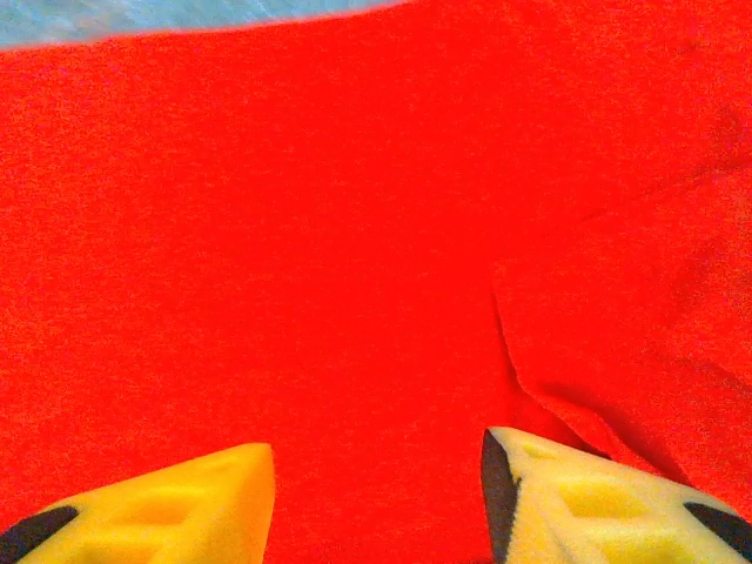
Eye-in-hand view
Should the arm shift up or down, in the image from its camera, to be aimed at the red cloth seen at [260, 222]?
Up.
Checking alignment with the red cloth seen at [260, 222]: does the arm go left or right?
Left.
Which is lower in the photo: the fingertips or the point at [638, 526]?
The point at [638, 526].
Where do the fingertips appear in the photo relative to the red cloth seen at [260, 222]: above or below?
Below.
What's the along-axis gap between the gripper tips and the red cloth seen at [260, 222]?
9.9 centimetres.
